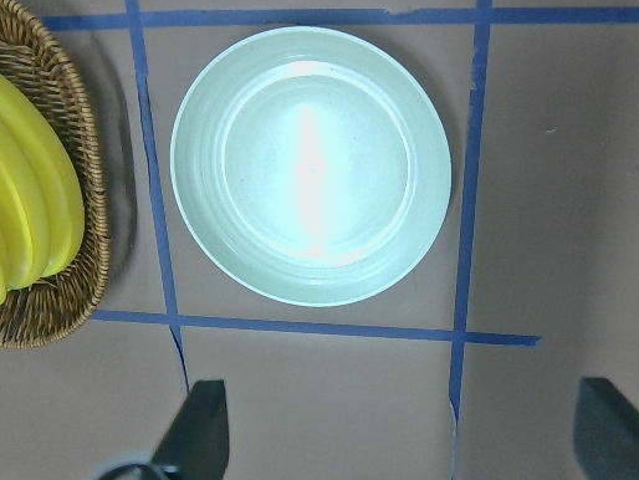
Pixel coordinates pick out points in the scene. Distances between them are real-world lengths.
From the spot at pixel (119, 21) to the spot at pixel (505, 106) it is 0.272 meters.
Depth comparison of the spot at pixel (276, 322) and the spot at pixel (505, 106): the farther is the spot at pixel (276, 322).
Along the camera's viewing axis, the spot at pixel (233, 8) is 0.399 meters out.
